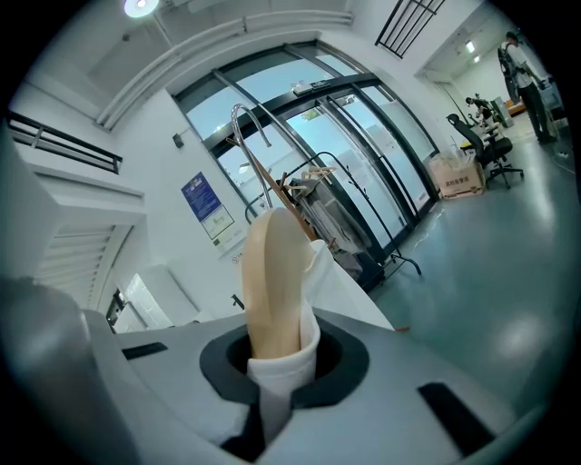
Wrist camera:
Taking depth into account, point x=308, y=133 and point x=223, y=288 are 2.11 metres apart.
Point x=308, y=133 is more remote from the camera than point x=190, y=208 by 0.37 metres.
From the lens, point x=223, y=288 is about 1.25 metres away.
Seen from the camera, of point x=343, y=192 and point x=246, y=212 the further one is point x=343, y=192.
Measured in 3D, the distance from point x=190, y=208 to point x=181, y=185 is 0.29 metres.
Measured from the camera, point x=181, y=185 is 1.18 metres away.
